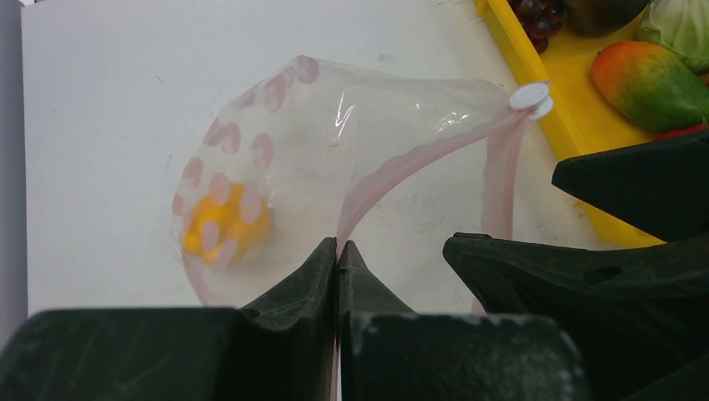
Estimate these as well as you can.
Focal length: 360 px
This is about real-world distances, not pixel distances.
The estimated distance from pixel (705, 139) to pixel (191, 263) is 425 millimetres.
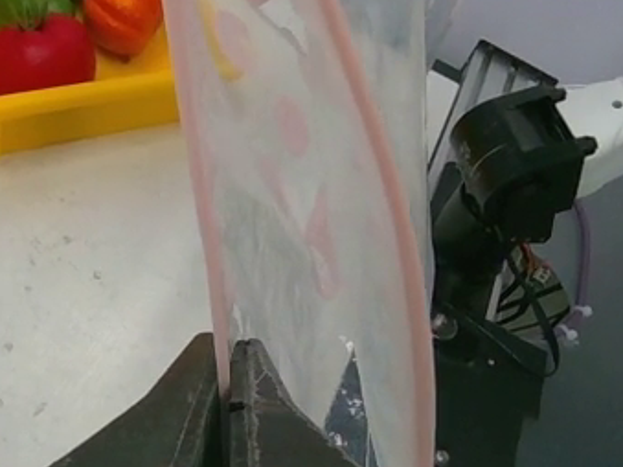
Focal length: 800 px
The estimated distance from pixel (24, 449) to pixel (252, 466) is 388 millimetres.
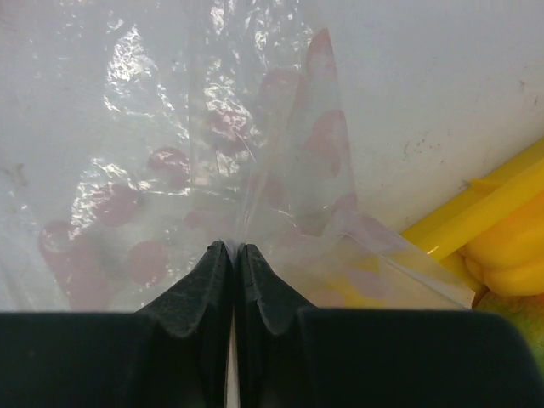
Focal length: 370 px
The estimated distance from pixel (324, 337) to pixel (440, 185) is 270 millimetres.
